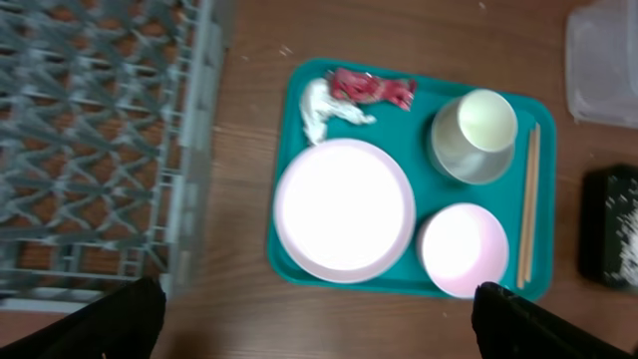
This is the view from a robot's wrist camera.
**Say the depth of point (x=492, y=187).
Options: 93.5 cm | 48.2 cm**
48.2 cm

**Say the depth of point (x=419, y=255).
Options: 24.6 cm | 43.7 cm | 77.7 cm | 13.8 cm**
43.7 cm

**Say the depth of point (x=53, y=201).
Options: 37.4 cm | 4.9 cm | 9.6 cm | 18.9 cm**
37.4 cm

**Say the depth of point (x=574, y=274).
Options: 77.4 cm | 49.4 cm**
49.4 cm

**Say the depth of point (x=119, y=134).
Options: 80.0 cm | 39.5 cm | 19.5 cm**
39.5 cm

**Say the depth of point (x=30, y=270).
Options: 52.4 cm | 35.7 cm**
35.7 cm

